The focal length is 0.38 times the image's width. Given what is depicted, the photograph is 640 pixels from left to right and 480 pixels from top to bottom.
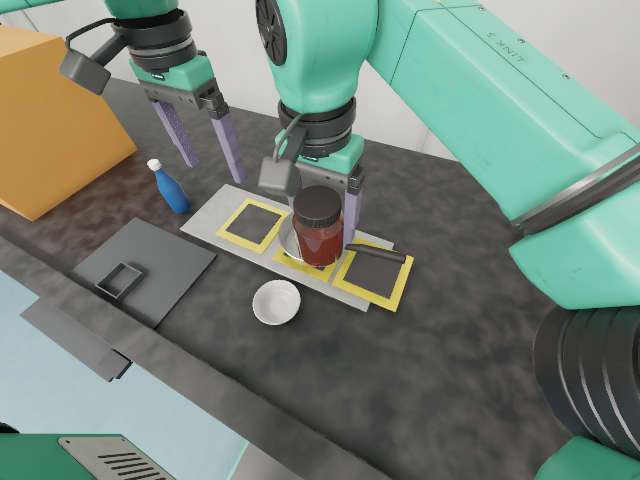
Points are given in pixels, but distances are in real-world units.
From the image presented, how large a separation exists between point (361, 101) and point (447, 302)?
91.6 centimetres

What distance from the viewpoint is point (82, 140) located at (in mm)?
798

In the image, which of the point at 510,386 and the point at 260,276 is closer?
the point at 510,386

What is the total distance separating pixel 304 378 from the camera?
49.5cm

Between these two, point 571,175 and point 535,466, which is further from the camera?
point 535,466

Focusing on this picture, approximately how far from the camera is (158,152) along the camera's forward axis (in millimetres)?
942

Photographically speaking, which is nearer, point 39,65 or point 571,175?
point 571,175

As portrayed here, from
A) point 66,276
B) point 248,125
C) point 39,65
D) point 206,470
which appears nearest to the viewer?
point 66,276

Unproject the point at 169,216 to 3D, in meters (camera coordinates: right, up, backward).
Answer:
(-0.433, 0.068, -0.754)

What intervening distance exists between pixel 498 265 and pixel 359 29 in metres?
0.634

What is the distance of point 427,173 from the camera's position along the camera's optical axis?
825mm

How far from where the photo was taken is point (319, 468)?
1.299ft

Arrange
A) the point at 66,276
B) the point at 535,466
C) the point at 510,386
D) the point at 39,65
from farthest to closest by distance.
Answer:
the point at 39,65 → the point at 66,276 → the point at 510,386 → the point at 535,466

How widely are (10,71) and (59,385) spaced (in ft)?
4.870

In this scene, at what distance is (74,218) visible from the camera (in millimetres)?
763

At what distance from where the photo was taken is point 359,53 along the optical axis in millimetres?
188

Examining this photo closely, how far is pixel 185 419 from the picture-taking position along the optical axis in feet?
4.079

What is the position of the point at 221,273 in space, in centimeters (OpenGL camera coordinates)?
(-23.9, -8.1, -63.7)

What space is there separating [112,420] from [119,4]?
5.548 feet

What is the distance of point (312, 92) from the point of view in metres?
0.196

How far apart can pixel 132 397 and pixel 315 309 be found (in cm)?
133.5

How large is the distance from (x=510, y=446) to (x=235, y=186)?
859 millimetres

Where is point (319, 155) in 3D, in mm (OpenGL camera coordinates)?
(0, 76, -237)
